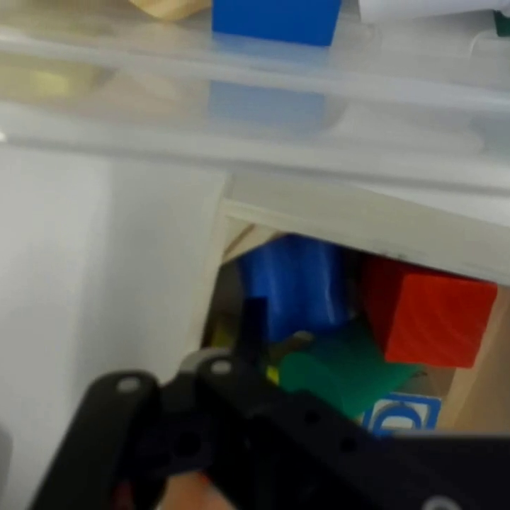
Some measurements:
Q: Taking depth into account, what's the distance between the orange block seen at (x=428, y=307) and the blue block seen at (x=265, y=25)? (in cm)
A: 9.4
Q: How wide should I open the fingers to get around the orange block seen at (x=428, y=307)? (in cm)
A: 3.4
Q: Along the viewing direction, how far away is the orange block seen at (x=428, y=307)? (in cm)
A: 13.8
